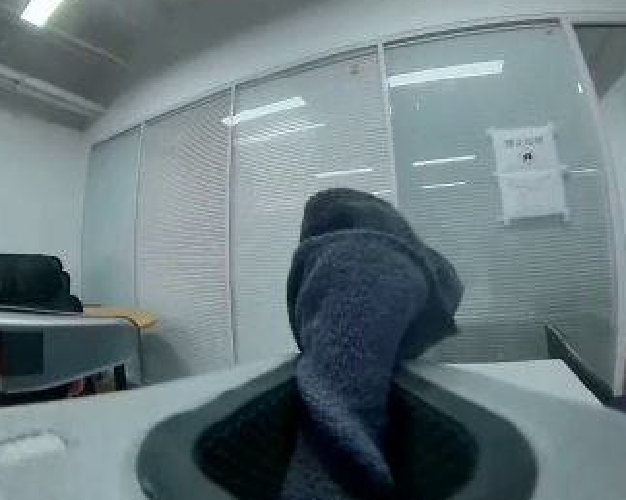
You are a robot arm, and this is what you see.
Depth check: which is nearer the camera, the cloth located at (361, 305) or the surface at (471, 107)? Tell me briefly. The cloth located at (361, 305), I think.
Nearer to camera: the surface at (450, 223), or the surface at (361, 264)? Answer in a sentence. The surface at (361, 264) is closer.
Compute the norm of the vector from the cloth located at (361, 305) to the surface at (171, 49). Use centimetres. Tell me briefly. Just about 348cm.
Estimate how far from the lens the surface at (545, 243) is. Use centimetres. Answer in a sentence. The surface at (545, 243) sits about 123cm away.
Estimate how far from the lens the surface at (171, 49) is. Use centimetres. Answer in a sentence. I'd say 248cm.
